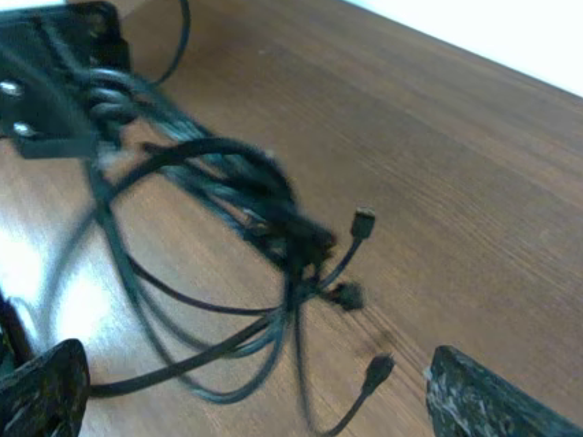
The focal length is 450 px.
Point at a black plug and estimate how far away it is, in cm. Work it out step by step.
Location: (379, 369)
Edge pixels: (364, 392), (388, 355)
Span in pixels = sqrt((388 - 364)^2 + (392 - 355)^2) = 44 px
Actual span: about 4.3 cm
Distance from the camera = focal length * actual span / span in pixels = 450 * 4.3 / 44 = 44.0 cm
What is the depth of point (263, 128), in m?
0.672
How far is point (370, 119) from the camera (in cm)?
62.5
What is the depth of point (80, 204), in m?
0.687
